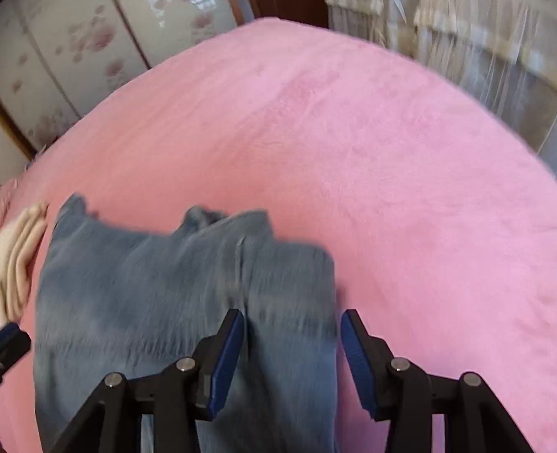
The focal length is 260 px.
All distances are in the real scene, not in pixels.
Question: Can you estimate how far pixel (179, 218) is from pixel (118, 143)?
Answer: 36.1 cm

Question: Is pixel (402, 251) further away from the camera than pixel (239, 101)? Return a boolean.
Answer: False

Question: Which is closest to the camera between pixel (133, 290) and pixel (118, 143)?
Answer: Pixel (133, 290)

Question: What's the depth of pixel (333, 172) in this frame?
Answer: 21.4 cm

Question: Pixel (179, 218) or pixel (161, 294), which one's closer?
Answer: Pixel (161, 294)

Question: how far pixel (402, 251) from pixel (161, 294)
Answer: 15.9 cm

